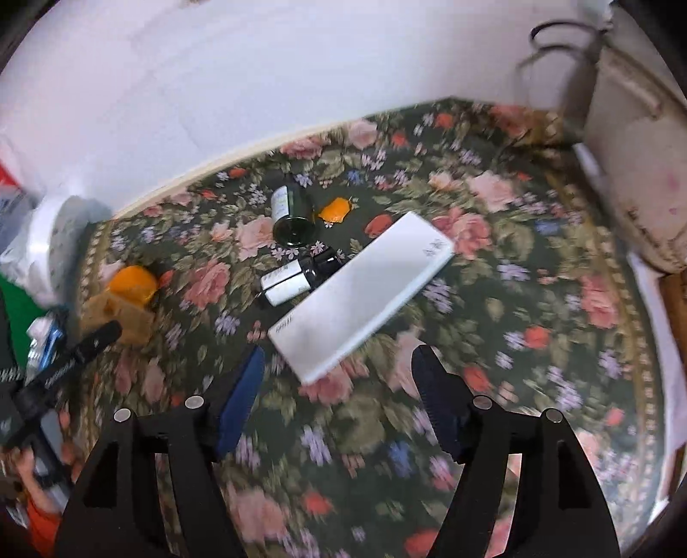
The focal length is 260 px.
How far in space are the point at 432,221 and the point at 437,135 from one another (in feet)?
0.424

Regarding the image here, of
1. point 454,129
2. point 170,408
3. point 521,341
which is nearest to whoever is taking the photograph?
point 521,341

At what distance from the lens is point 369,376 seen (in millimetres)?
179

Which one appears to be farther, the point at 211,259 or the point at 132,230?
the point at 132,230

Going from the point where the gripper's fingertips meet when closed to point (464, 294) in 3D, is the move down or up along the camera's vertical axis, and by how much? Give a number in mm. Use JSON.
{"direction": "up", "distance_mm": 28}

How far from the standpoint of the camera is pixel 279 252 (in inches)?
9.76

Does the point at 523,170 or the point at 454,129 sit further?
the point at 454,129

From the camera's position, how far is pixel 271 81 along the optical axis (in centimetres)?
21.3

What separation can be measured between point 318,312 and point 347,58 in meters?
0.252

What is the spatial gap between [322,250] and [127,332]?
0.749ft

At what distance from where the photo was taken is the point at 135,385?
21.9 centimetres

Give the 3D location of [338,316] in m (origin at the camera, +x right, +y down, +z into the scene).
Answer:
(0.002, 0.025, 0.192)

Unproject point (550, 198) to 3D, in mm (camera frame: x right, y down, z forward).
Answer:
(230, -91, 203)

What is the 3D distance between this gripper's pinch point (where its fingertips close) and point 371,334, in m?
0.069

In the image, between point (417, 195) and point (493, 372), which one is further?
point (417, 195)

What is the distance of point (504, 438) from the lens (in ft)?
0.175

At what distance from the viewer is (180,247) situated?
0.963ft

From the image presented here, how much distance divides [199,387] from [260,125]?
28.9 centimetres

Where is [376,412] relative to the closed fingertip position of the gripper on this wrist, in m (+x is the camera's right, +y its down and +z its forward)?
(0.027, 0.053, 0.037)

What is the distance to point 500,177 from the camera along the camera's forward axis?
229 millimetres

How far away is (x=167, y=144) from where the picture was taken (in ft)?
0.844

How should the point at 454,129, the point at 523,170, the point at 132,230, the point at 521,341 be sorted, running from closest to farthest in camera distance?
1. the point at 521,341
2. the point at 523,170
3. the point at 454,129
4. the point at 132,230

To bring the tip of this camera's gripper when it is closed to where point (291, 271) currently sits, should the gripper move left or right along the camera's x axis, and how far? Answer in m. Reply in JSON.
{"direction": "left", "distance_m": 0.036}

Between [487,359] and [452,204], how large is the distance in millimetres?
147

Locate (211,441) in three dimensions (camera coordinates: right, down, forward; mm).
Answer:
(-36, 47, 61)

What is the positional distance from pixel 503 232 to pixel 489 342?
0.343 feet

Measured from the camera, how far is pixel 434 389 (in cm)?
8.3
